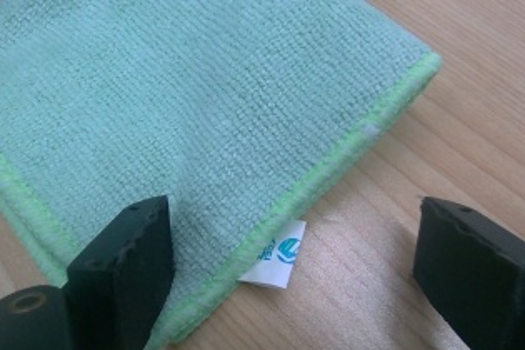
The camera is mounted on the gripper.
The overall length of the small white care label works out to two centimetres.
